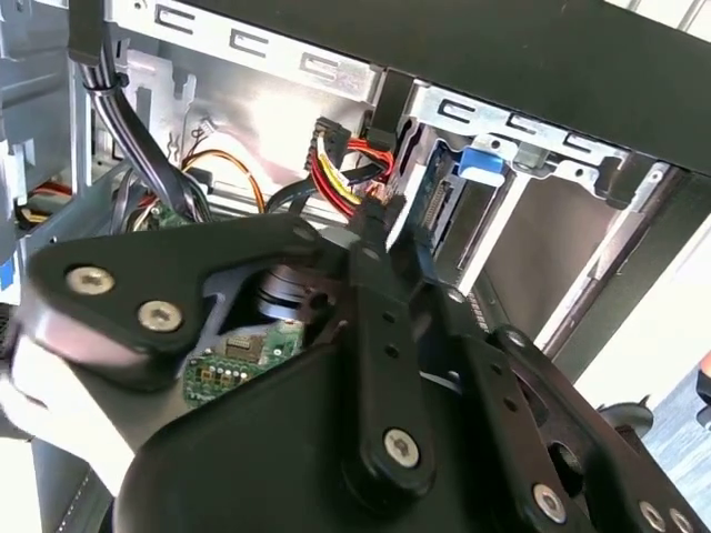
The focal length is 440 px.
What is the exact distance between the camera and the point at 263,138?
1.039 ft

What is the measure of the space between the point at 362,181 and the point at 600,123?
0.366 feet

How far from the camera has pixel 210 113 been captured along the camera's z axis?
0.306 metres

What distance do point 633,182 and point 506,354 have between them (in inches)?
3.75

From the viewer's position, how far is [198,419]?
64 millimetres

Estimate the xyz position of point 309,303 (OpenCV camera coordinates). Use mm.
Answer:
(-11, 10, 111)

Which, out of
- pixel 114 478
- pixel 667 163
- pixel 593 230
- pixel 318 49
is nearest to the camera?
pixel 114 478

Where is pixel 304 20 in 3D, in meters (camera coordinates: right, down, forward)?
(-0.014, -0.071, 0.127)

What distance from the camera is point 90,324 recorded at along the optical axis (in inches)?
2.53

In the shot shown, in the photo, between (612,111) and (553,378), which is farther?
(612,111)

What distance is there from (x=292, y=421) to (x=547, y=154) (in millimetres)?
149

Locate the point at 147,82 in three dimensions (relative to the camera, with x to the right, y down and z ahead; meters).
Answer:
(-0.113, -0.100, 0.239)

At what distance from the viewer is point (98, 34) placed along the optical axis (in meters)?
0.131

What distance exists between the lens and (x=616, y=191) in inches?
6.34

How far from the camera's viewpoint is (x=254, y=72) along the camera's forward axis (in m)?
0.294

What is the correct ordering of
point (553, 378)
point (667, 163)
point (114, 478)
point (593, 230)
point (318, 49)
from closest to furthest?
point (114, 478) → point (553, 378) → point (318, 49) → point (667, 163) → point (593, 230)

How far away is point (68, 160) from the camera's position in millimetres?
287

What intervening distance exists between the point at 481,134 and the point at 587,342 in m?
0.105

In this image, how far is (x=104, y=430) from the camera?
2.52 inches

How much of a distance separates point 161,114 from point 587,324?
24.4 centimetres

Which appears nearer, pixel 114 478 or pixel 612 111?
pixel 114 478

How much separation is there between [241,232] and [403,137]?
0.497 ft

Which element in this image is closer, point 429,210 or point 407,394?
point 407,394
